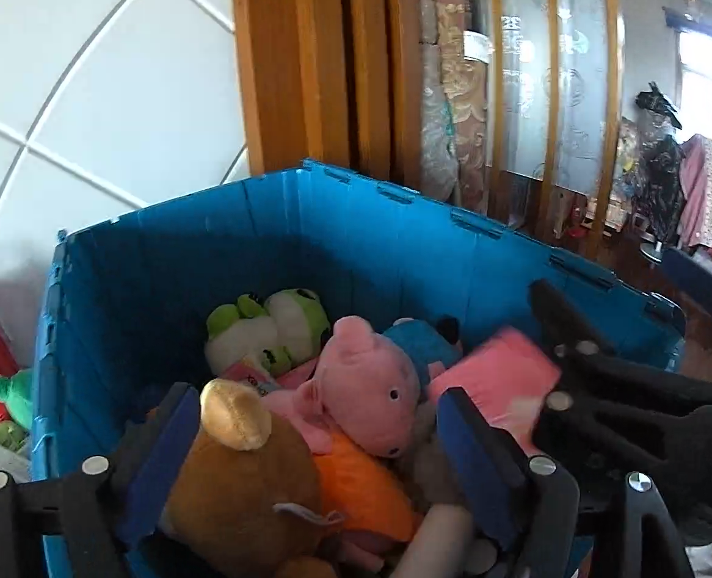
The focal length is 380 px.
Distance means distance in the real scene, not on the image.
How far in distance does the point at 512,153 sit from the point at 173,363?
1.089m

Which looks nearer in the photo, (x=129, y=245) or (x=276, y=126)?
(x=129, y=245)

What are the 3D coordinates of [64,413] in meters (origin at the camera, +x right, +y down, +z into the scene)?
(-0.170, 0.076, 0.163)

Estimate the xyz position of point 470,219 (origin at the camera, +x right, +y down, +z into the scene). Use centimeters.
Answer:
(11.3, -6.7, 35.1)

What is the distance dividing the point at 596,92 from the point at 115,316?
1.236 m

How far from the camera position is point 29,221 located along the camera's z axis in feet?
1.499

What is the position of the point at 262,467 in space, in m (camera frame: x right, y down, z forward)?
(-0.048, 0.095, 0.178)

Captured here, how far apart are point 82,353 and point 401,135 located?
0.761 metres

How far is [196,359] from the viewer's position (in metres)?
0.565

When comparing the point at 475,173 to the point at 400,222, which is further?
the point at 475,173

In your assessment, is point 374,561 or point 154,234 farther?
point 154,234

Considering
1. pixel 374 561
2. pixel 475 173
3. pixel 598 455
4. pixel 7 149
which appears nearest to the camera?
pixel 598 455

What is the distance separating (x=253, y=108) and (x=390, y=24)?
0.370 meters

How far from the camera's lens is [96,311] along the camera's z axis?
14.65 inches

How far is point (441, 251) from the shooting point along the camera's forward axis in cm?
39.6

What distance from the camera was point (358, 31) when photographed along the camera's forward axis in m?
0.613

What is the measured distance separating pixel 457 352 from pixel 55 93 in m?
0.715

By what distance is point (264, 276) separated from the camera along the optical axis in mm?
603

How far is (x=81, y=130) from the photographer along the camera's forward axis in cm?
46.8

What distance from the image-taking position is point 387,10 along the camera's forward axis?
645mm

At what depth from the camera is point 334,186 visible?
514 millimetres

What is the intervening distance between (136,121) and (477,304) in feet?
2.028

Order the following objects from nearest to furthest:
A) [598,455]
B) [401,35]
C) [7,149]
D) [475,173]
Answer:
[598,455] < [7,149] < [401,35] < [475,173]
